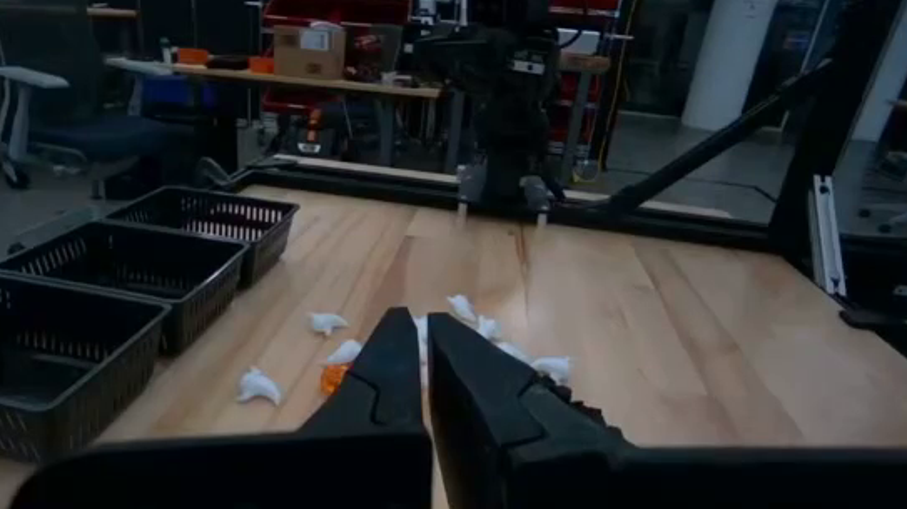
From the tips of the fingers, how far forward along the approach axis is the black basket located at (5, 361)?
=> 22.0 centimeters in the pointing direction.
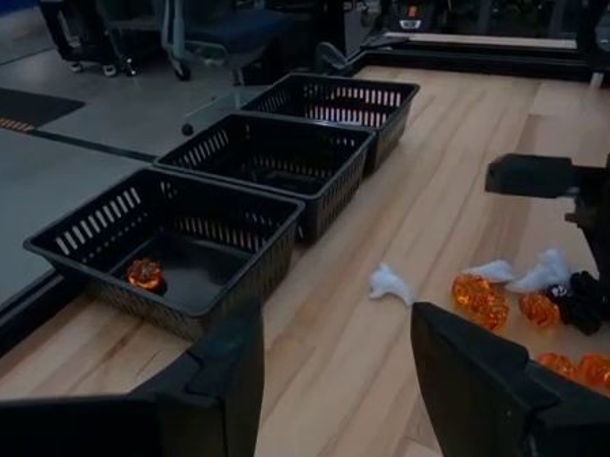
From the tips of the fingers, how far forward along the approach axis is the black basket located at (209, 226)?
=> 23.5 centimeters in the pointing direction.
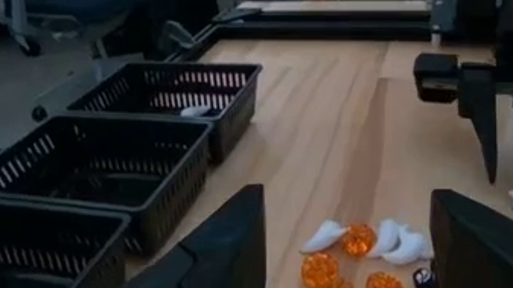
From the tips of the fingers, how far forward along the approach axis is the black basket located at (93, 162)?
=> 30.1 centimeters in the pointing direction.
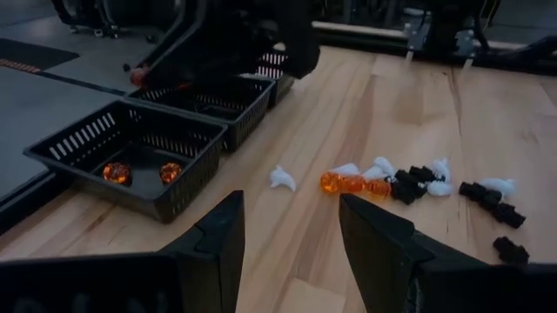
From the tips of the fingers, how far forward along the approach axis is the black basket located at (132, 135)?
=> 23.3 centimeters in the pointing direction.
